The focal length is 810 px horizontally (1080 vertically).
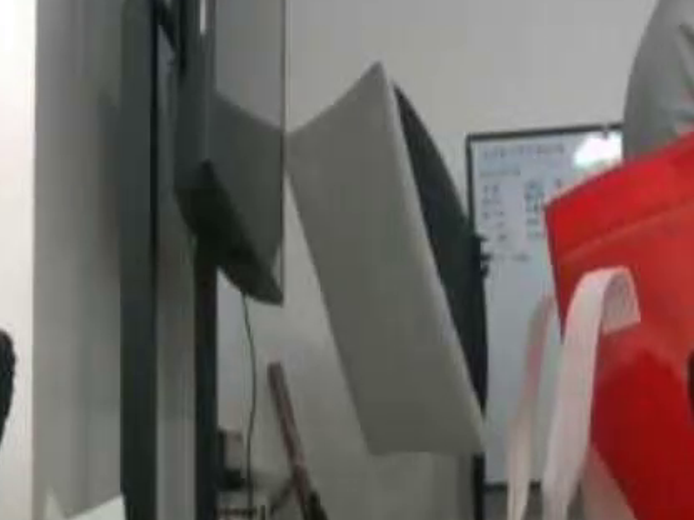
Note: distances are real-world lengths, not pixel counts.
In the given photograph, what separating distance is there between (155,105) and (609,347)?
0.816 m

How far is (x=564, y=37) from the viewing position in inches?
121.96

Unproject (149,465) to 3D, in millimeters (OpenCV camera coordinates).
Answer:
(-258, 202, 1027)

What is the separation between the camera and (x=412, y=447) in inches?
81.19

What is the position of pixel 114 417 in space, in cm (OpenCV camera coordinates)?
(-34.7, 17.7, 117.3)

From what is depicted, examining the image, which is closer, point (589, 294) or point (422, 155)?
point (589, 294)

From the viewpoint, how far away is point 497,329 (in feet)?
8.942

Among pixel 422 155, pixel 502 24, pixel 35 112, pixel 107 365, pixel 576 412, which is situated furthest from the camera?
pixel 502 24

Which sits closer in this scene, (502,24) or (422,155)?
(422,155)

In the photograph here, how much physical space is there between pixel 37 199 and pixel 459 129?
2324mm

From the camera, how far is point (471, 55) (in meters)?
3.146

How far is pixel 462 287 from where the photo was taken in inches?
76.03

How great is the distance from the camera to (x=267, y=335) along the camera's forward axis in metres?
3.448

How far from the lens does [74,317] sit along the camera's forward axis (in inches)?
41.00

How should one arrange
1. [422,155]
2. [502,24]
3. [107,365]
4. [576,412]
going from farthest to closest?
[502,24]
[422,155]
[107,365]
[576,412]

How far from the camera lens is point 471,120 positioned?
311.0cm

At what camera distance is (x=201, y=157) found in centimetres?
86.5

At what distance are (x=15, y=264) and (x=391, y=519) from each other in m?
2.639

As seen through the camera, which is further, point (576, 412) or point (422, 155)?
point (422, 155)

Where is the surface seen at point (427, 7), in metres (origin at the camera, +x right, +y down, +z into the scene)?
(0.302, -0.714, 3.205)

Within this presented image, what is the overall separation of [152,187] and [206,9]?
0.243m

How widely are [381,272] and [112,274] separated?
33.26 inches

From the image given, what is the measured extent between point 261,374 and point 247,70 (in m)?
2.183
